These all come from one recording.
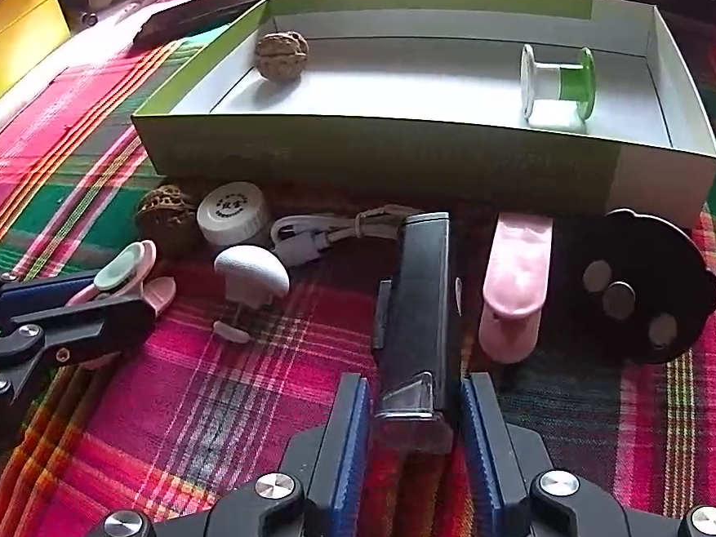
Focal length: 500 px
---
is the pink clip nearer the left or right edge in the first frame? Right.
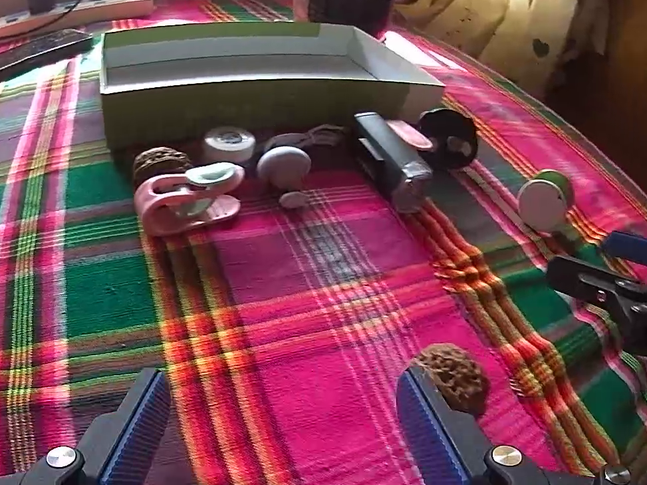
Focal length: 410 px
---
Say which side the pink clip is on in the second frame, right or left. Left.
